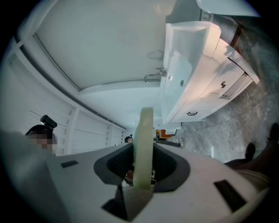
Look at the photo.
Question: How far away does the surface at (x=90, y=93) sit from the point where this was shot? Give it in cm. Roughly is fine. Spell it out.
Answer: One hundred ten centimetres

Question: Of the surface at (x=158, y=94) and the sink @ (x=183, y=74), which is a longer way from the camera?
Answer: The surface at (x=158, y=94)

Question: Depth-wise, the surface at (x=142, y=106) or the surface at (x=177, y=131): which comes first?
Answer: The surface at (x=142, y=106)

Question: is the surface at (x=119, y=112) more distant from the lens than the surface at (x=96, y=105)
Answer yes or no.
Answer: Yes

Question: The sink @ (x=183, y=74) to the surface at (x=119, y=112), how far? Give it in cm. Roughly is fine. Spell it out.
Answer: One hundred eighty-five centimetres

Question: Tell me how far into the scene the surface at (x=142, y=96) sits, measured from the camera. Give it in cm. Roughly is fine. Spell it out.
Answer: One hundred nineteen centimetres

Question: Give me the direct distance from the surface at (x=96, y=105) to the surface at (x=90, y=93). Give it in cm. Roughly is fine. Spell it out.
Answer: Fifty-eight centimetres

